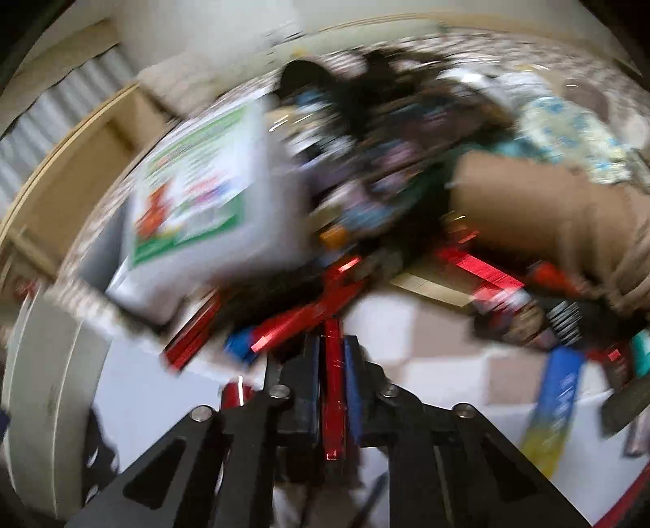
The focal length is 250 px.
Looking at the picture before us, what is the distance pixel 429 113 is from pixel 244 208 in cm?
10.3

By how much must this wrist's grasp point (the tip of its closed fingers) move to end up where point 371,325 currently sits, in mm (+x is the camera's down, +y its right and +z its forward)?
(-11, 23, 7)

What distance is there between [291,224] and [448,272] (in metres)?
0.079

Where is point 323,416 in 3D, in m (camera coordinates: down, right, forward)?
(0.051, -0.001, 0.084)

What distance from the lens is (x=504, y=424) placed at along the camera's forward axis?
3.14 inches

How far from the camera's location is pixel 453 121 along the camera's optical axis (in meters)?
0.102

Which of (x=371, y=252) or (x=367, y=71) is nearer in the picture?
(x=371, y=252)

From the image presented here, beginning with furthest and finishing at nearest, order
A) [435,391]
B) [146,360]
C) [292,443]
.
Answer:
[146,360] → [435,391] → [292,443]

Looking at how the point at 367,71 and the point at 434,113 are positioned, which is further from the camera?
the point at 367,71

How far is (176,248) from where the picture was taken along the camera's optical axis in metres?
0.109

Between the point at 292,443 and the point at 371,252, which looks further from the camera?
the point at 371,252

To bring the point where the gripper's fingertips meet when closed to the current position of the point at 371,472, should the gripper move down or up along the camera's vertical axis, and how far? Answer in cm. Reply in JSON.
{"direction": "down", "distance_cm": 5.3}

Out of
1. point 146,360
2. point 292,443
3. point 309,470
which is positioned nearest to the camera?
point 292,443

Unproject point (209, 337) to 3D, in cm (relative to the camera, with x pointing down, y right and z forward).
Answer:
(4.3, -8.6, 16.7)

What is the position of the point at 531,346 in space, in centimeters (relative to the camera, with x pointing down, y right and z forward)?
(3.3, 10.2, 9.1)

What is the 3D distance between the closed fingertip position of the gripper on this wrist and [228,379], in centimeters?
7.0

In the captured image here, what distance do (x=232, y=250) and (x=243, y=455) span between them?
0.078 metres

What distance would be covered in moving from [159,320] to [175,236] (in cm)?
10.4

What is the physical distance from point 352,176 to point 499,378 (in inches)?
5.02

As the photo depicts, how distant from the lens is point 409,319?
0.423 feet

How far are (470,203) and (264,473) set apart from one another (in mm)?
108

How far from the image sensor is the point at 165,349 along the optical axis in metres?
0.162

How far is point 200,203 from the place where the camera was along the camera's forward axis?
0.108 metres

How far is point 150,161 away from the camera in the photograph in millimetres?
134

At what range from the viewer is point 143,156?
2.174ft

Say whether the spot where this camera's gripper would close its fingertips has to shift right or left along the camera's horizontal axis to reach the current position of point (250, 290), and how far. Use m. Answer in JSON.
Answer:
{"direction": "left", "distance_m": 0.047}

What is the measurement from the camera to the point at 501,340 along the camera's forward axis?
10.0cm
